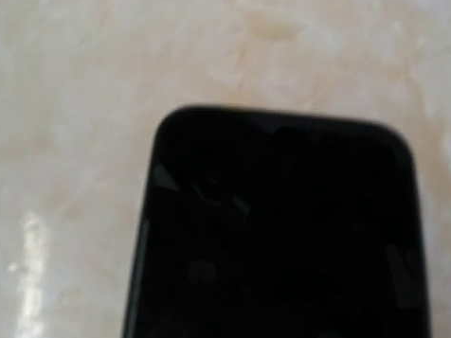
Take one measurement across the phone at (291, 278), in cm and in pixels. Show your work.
True span ≈ 7.1 cm
Edge pixels: (132, 278), (425, 278)
Apparent span = 425 − 132 = 293 px
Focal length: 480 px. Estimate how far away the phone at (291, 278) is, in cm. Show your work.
Distance from the camera = focal length × true span / apparent span = 480 × 7.1 / 293 = 11.6 cm
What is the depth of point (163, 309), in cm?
10.8
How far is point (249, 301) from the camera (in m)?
0.110
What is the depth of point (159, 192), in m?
0.122
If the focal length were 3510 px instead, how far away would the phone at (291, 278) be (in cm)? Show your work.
Distance from the camera = focal length × true span / apparent span = 3510 × 7.1 / 293 = 85.1 cm
